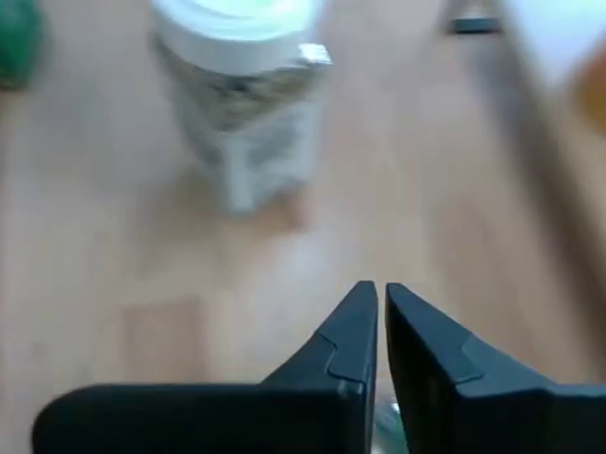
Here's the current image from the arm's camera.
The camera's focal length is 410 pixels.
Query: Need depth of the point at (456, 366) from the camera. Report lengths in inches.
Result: 2.4 inches.
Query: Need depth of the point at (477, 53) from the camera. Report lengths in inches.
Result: 9.9 inches.
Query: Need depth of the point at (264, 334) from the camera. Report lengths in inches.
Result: 7.0 inches.
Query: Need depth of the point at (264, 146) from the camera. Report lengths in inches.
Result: 5.9 inches.
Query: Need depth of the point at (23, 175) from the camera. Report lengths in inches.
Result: 7.7 inches.
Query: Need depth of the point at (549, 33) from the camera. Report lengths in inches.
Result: 7.9 inches.
